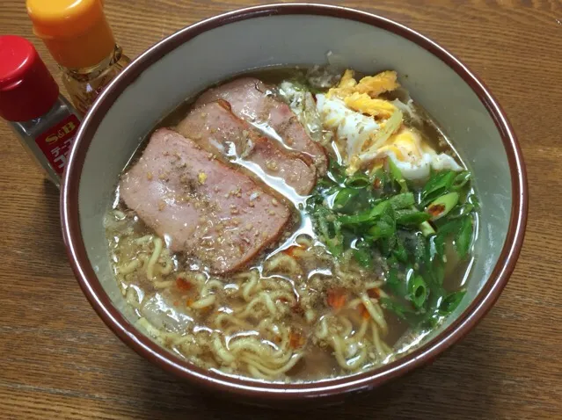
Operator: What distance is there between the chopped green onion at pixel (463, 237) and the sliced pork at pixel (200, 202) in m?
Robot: 0.108 meters or so.
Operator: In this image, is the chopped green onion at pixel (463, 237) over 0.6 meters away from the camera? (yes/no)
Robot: no
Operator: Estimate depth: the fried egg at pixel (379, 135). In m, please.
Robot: Roughly 0.349 meters.
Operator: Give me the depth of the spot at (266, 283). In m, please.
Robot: About 0.328 meters.
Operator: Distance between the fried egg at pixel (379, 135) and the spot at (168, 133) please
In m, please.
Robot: Roughly 0.090 meters.
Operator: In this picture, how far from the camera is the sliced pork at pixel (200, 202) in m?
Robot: I'd say 0.341 meters.
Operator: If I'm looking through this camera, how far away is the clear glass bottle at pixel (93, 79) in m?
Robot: Estimated at 0.343 meters.
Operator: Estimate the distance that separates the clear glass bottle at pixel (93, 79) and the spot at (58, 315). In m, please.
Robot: They're about 0.098 meters apart.
